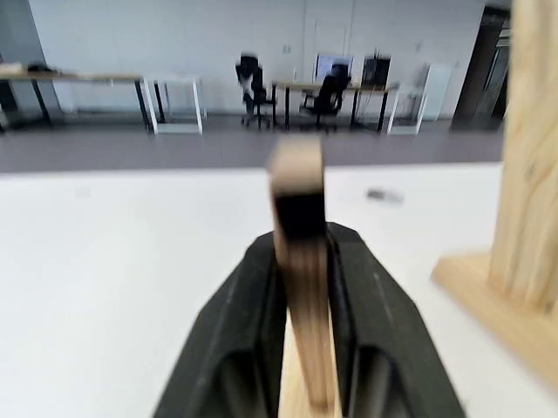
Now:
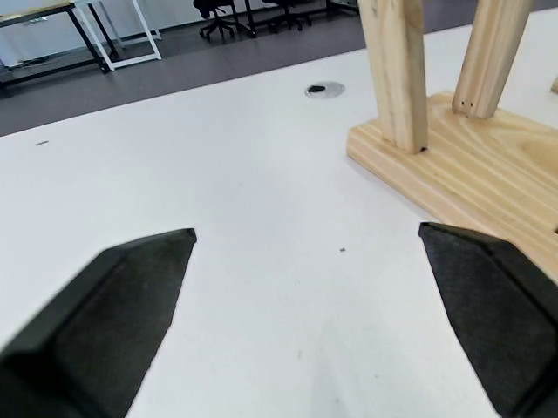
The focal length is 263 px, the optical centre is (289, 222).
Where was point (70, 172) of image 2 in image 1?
[105, 232]
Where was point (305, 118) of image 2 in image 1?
[368, 223]
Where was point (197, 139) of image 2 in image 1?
[252, 222]
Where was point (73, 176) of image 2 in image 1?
[108, 237]
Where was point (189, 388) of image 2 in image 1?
out of view
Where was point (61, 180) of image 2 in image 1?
[92, 239]
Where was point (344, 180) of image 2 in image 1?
[435, 312]
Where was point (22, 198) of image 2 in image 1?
[40, 252]
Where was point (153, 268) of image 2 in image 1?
on the gripper
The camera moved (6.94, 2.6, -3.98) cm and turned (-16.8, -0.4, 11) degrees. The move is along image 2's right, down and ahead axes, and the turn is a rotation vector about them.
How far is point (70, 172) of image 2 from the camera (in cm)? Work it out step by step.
Same point in image 1: (105, 232)
Lens distortion: small
With the camera's turn undone = (105, 232) rotated by (16.8, 0.4, -11) degrees = (103, 190)
Disparity in x = 103 − 70 = 33 px
Pixels from centre = 103 − 289 = -186 px
Depth = (focal length × move right − pixels from centre × move ahead) / disparity = (263 × 6.94 − (-186) × (-3.98)) / 33 = (1825.22 − 740.28) / 33 = 1084.94 / 33 = 32.9 cm
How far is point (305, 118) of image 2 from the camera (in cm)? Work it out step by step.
Same point in image 1: (368, 223)
Lens distortion: small
With the camera's turn undone = (368, 223) rotated by (16.8, 0.4, -11) degrees = (365, 128)
Disparity in x = 365 − 305 = 60 px
Pixels from centre = 365 − 289 = 76 px
Depth = (focal length × move right − pixels from centre × move ahead) / disparity = (263 × 6.94 − 76 × (-3.98)) / 60 = (1825.22 − (-302.48)) / 60 = 2127.7 / 60 = 35.5 cm
